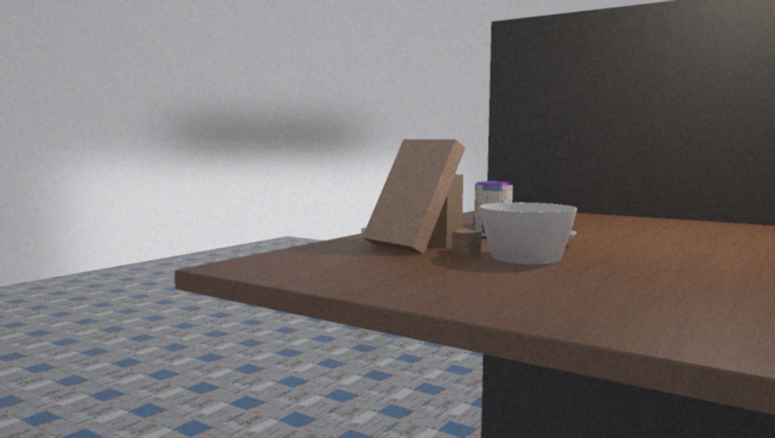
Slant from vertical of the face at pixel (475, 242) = 0 deg
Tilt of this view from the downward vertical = 83 deg
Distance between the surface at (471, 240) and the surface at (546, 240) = 14.1 cm
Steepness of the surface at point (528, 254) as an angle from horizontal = 72 deg
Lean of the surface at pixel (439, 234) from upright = 0 deg
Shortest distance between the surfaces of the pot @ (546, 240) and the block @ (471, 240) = 1.8 cm
